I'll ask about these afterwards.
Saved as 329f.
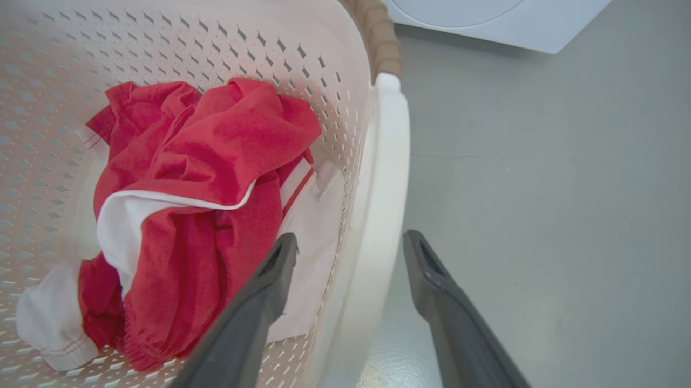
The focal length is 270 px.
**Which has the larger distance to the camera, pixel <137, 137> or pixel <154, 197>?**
pixel <137, 137>

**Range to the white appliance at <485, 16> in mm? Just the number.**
220

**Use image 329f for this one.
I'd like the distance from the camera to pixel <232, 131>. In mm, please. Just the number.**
149

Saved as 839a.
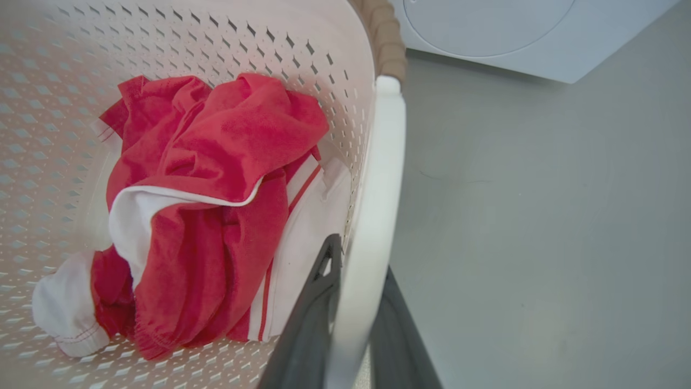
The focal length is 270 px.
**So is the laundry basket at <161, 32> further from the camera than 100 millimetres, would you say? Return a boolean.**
True

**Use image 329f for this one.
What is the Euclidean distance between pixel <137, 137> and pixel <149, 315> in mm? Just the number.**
142

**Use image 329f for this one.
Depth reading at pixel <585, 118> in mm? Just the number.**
239

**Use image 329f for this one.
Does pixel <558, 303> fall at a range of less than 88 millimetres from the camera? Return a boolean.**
False

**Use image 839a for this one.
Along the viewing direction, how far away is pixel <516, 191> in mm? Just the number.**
227

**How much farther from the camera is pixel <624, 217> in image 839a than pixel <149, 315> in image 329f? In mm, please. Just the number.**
71

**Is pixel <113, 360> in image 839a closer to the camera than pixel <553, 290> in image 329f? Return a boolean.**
True

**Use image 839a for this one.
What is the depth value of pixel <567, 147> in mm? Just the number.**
228

